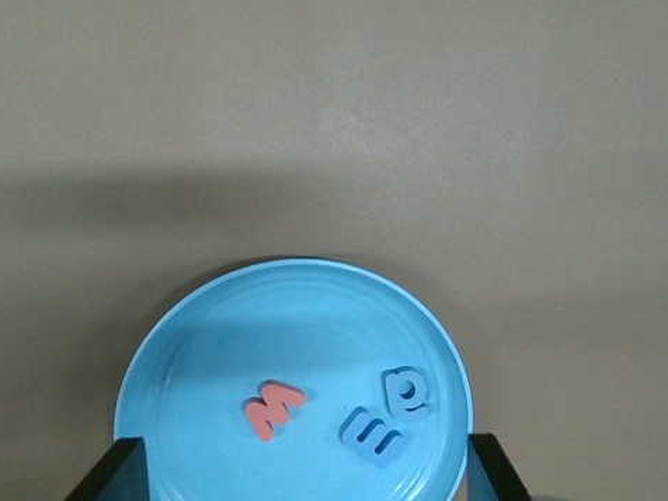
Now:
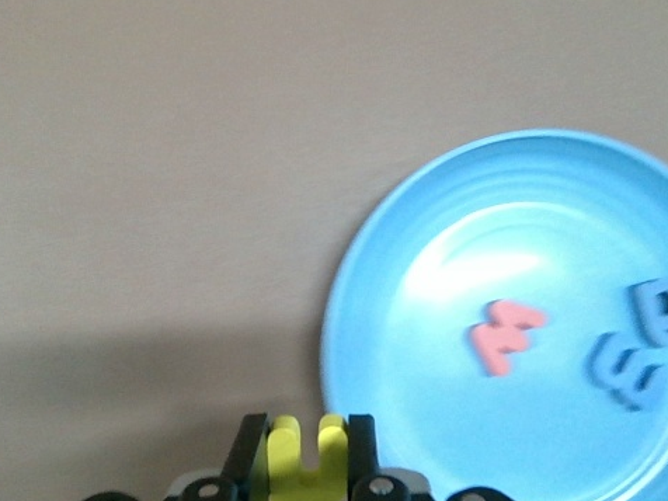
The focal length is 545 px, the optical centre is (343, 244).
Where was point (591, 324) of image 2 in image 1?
[345, 401]
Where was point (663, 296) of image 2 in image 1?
[405, 384]
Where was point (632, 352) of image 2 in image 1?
[377, 424]
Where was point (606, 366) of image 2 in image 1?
[355, 434]
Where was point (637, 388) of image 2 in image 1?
[378, 450]
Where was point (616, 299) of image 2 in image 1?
[368, 382]
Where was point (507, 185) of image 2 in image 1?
[279, 292]
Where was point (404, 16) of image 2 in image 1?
[201, 129]
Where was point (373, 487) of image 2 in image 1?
on the gripper
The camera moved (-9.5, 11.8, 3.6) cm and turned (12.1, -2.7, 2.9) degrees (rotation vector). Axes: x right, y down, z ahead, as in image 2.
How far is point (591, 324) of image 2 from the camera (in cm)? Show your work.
Match in image 1: (345, 401)
Lens distortion: small
Without the rotation = (345, 401) rotated by (-12.1, 2.7, -2.9) degrees = (384, 535)
Disparity in y = 535 - 324 = 211 px
Pixels from centre = 535 - 244 = 291 px
Depth = (focal length * move down - pixels from centre * move ahead) / disparity = (545 * 11.8 - 291 * 3.6) / 211 = (6431 - 1047.6) / 211 = 5383.4 / 211 = 25.5 cm
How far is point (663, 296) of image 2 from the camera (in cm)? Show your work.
Match in image 1: (405, 384)
Lens distortion: small
Without the rotation = (405, 384) rotated by (-12.1, 2.7, -2.9) degrees = (448, 513)
Disparity in y = 513 - 296 = 217 px
Pixels from centre = 513 - 244 = 269 px
Depth = (focal length * move down - pixels from centre * move ahead) / disparity = (545 * 11.8 - 269 * 3.6) / 217 = (6431 - 968.4) / 217 = 5462.6 / 217 = 25.2 cm
